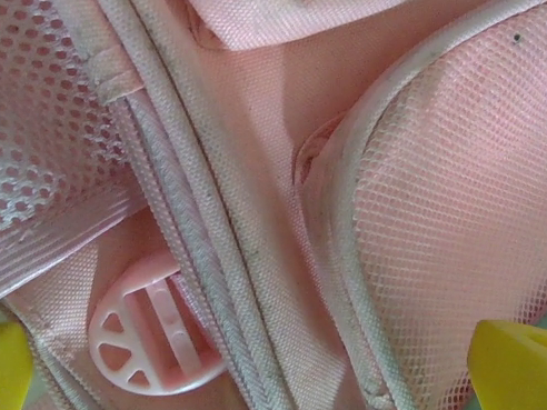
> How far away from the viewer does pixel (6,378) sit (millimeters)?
84 mm.
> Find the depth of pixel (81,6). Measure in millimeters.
About 73 mm from the camera.
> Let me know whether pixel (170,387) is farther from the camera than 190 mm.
no
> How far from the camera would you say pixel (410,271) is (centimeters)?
I'd estimate 10.6 cm.
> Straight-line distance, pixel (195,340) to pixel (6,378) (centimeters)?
Looks like 4.0 cm.
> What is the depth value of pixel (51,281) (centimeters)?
The depth is 9.3 cm.
